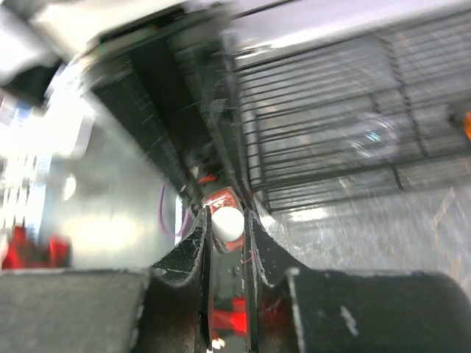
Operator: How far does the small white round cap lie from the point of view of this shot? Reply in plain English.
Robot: It's about 12.8 centimetres away.
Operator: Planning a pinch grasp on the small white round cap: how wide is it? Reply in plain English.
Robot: That'd be about 1.4 centimetres.
